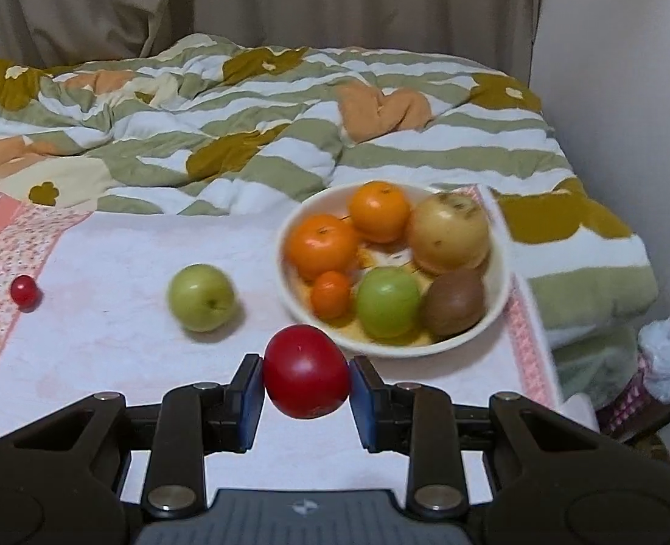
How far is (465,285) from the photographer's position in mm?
323

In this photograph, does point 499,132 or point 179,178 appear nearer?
point 179,178

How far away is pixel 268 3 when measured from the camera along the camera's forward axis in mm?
1276

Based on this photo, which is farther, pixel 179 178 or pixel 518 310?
pixel 179 178

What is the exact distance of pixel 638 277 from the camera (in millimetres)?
525

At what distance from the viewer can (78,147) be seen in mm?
895

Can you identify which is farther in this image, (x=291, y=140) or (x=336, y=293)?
(x=291, y=140)

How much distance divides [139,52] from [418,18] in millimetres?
940

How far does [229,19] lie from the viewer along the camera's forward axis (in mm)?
1289

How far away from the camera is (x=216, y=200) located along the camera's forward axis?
0.702 m

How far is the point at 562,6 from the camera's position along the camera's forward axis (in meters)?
0.966

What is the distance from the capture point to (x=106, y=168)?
2.608 ft

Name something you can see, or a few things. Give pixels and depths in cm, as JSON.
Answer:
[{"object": "pink floral cloth", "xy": [11, 248], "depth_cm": 42.3}, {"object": "small red fruit", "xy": [25, 290], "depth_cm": 36.0}, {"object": "white bowl", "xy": [290, 283], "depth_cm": 36.6}, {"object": "red apple", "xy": [307, 379], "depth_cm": 13.1}, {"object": "green apple", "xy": [199, 296], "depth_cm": 33.2}, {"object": "striped flowered quilt", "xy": [235, 126], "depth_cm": 92.8}]

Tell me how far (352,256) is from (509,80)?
1.007 metres

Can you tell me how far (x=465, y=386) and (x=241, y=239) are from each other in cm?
24.7

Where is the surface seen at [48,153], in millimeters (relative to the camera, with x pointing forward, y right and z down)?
(870, -656, -271)

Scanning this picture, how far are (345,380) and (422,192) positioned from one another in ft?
1.075

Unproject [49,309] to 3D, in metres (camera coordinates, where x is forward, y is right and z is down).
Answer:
(0.370, -0.270, 0.037)
